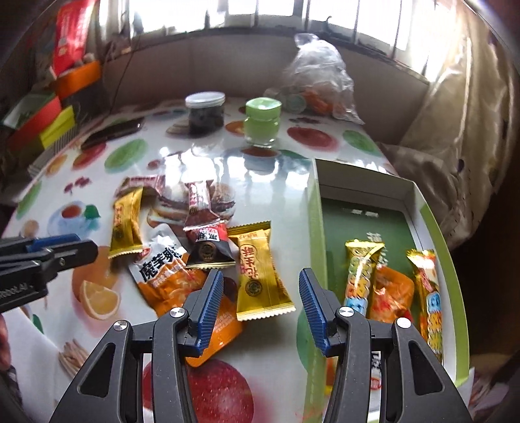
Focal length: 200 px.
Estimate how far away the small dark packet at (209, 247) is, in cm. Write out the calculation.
Physical size ≈ 3.0 cm
Edge pixels: (190, 252), (228, 243)
Size in pixels = √((228 - 190)² + (252 - 243)²) = 39 px
Distance from the camera = focal length · physical size / size in pixels = 200 · 3.0 / 39 = 15.4 cm
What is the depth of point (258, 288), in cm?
13.2
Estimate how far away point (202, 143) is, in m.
0.290
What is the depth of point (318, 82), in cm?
34.0
